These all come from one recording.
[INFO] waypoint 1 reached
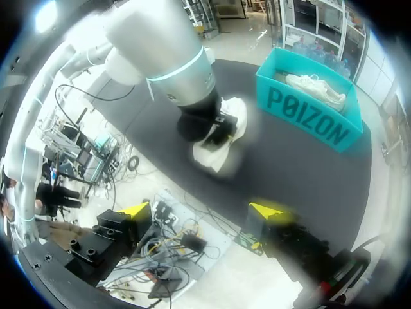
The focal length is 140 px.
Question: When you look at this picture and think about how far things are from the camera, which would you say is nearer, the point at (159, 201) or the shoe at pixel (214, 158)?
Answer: The shoe at pixel (214, 158)

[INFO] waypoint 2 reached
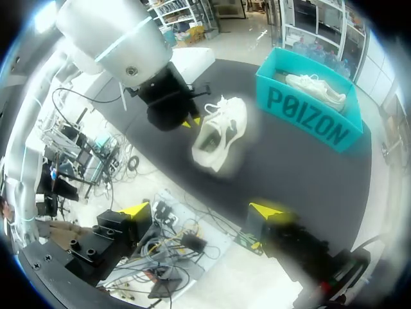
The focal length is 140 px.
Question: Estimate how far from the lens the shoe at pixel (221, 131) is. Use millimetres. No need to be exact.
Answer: Approx. 369 mm

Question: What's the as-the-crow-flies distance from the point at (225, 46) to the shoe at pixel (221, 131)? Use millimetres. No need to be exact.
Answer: Approx. 2809 mm

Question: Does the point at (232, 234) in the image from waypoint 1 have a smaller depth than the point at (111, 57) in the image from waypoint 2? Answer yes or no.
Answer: No

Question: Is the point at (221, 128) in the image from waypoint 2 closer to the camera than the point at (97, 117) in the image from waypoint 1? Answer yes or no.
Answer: Yes

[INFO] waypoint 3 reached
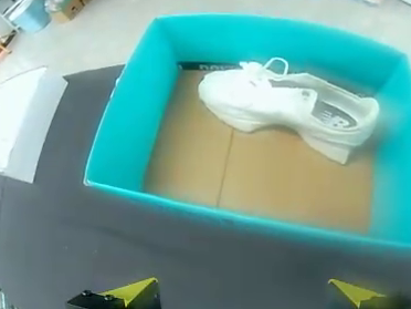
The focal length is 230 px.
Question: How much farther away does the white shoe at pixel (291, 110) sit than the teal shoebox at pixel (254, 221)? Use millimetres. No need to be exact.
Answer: Approx. 95 mm

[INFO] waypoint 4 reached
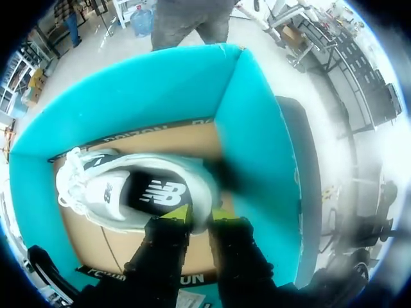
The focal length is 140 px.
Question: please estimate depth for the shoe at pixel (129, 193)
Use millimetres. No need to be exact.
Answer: Approx. 155 mm

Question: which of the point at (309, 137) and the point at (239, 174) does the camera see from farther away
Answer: The point at (309, 137)

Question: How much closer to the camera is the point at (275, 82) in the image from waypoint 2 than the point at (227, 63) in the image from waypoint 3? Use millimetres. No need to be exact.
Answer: 108 mm

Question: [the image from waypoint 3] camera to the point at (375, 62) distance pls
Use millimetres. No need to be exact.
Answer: Approx. 280 mm

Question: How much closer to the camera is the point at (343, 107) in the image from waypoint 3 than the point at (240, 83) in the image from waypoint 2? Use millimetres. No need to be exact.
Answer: 232 mm

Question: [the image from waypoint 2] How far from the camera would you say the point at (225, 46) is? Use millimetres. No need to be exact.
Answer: Approx. 2075 mm

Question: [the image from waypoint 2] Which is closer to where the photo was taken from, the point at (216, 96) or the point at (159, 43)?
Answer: The point at (159, 43)

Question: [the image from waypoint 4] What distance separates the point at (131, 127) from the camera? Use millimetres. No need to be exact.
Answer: Approx. 177 mm

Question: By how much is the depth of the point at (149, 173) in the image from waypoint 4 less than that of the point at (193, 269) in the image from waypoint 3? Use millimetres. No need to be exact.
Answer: 189 mm

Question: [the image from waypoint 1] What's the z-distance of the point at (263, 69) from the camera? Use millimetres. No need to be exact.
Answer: Approx. 371 mm

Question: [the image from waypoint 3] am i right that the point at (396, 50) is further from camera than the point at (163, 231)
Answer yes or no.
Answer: No

